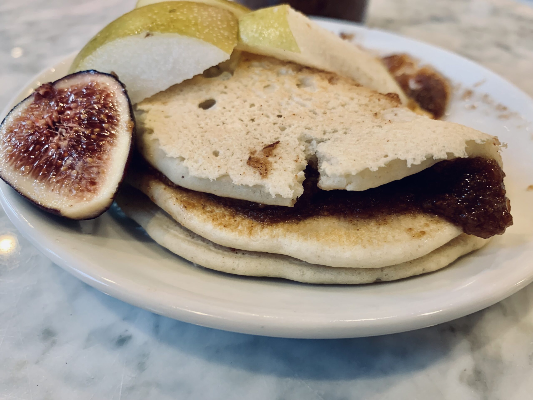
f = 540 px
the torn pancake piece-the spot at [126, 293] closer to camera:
The spot at [126, 293]
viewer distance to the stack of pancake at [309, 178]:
7.3 inches
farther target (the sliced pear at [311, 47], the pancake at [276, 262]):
The sliced pear
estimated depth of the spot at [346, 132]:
7.3 inches
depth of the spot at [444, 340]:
6.6 inches
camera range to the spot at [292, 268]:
6.7 inches
